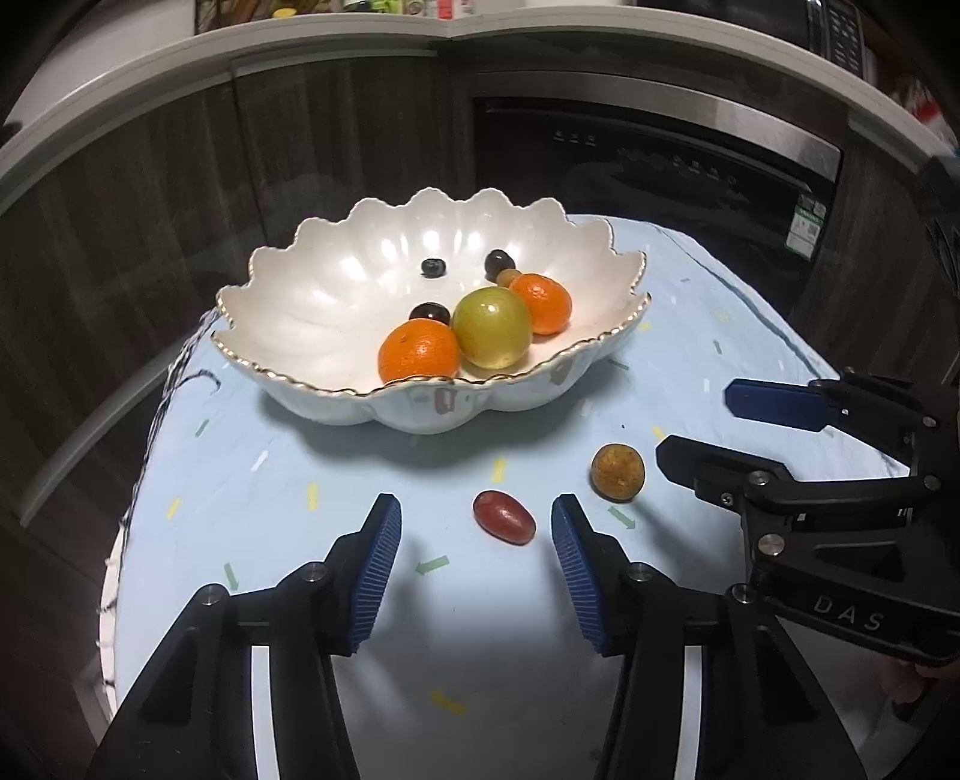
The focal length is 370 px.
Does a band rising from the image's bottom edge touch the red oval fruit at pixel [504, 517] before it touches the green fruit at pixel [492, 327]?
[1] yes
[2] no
1
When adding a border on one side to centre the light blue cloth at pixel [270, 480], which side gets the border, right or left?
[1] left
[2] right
1
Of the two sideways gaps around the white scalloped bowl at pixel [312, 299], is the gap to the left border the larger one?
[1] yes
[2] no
2
